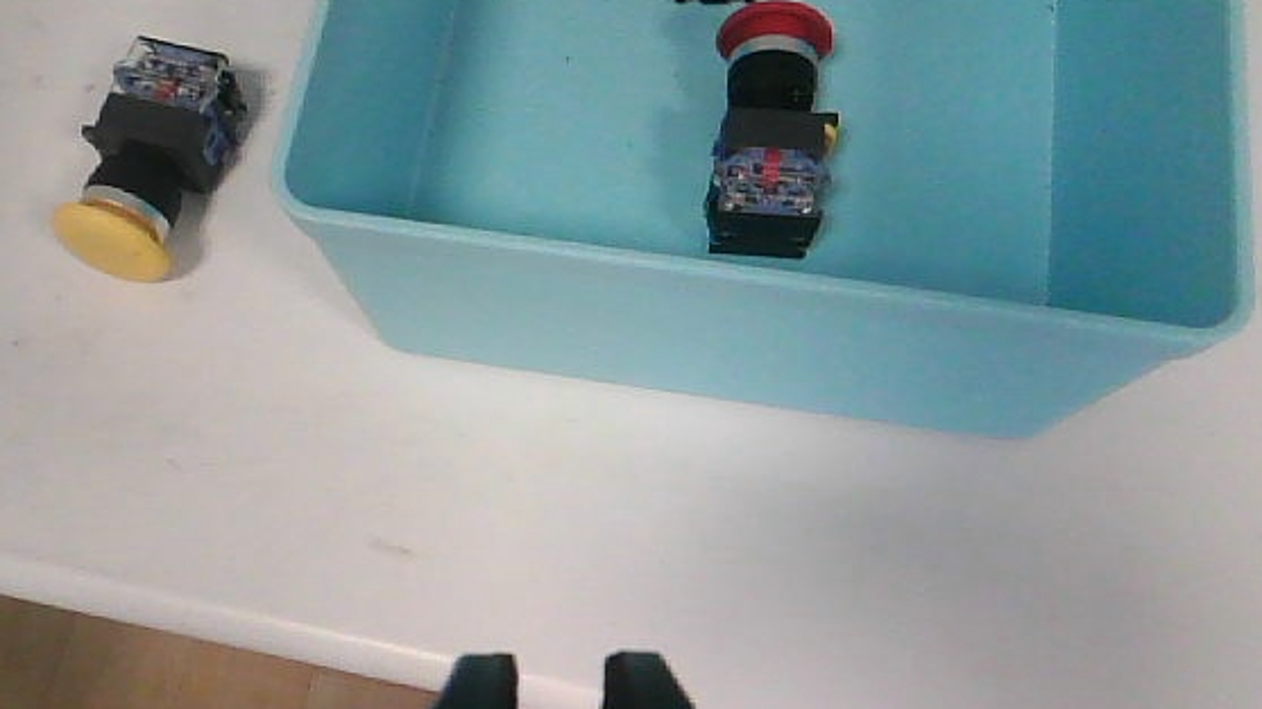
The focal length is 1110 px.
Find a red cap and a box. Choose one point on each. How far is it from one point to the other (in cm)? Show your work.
Red cap: at (800, 21), depth: about 37.2 cm
Box: at (495, 161), depth: about 39.8 cm
Gap in the image plane: about 11.0 cm
Depth gap = 39.8 - 37.2 = 2.6 cm
Straight-line distance = sqrt(gap in the image plane^2 + depth gap^2) = sqrt(11.0^2 + 2.6^2) = 11.3 cm
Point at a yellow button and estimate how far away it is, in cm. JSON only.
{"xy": [105, 236], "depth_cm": 36.2}
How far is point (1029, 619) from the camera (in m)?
0.350
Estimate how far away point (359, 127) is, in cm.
33.1
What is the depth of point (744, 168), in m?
0.362
